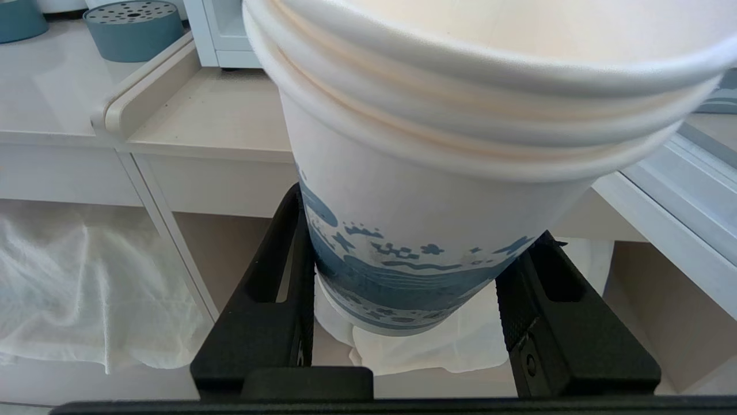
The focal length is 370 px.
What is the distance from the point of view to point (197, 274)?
1.756ft

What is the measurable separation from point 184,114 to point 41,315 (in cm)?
64.1

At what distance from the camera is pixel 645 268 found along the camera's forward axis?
771 millimetres

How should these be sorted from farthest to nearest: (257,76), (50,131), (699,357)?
(699,357)
(257,76)
(50,131)

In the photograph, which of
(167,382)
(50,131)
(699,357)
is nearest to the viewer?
(50,131)

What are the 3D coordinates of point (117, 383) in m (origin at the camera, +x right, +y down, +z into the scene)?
(-0.572, 0.397, 0.840)

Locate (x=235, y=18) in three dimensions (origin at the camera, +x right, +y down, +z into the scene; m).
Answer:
(-0.166, -0.232, 0.459)

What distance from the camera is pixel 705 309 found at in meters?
0.627

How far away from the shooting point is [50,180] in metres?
0.423

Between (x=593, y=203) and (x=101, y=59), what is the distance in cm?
65.3

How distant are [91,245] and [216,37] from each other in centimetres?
46.1

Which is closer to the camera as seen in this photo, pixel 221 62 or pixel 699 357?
pixel 221 62

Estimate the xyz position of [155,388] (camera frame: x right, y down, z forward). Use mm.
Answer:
(-480, 401, 827)

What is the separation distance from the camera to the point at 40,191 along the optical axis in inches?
17.29

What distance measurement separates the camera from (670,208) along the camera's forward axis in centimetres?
23.0

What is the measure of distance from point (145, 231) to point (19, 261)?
0.250 metres

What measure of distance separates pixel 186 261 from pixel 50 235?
35.5cm

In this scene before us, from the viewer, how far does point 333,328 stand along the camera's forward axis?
0.714 meters

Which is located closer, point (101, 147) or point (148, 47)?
point (101, 147)

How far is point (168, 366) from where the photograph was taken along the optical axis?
70.7cm

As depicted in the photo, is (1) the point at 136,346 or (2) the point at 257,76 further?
(1) the point at 136,346

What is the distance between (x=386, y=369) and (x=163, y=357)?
424mm

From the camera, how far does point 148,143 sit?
369 mm
